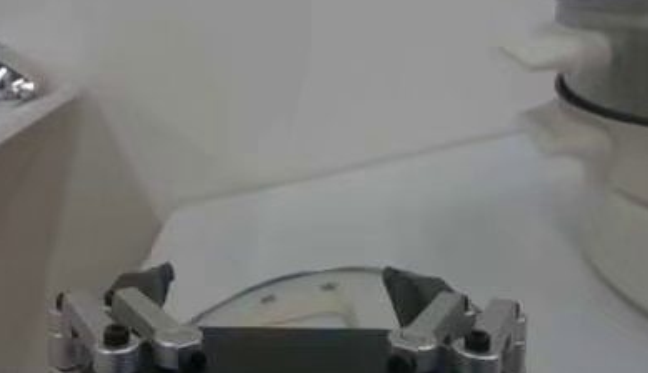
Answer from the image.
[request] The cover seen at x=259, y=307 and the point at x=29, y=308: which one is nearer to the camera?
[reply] Should be the cover seen at x=259, y=307.
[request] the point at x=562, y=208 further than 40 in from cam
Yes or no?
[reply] no
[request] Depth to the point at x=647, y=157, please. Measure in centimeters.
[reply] It's about 33.9 cm away.
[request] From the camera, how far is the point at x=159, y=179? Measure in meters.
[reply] Approximately 0.745 m.
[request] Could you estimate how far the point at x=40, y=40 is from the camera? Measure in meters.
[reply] 0.675 m or so.
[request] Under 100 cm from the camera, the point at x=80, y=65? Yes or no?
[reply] yes
